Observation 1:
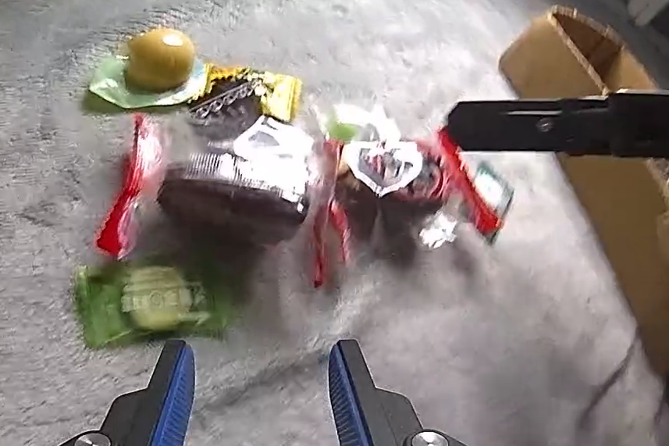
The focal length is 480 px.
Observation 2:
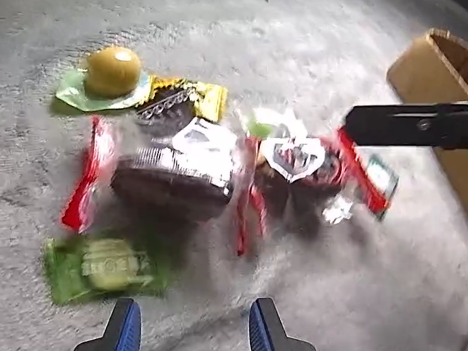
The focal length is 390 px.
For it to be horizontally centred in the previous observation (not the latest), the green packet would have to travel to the right.
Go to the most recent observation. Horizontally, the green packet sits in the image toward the left.
